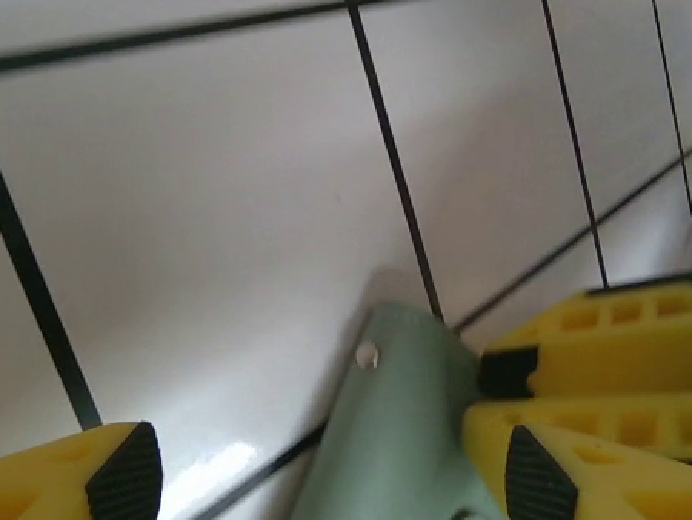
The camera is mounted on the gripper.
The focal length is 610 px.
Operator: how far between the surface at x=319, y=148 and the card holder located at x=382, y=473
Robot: 3.2 inches
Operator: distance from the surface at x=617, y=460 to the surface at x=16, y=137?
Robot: 4.3 inches
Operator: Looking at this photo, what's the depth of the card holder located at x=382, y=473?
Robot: 5.8 inches
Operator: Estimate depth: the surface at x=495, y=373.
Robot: 6.8 inches
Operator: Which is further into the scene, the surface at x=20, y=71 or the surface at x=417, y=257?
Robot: the surface at x=417, y=257
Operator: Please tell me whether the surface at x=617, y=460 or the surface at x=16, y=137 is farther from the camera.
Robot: the surface at x=16, y=137
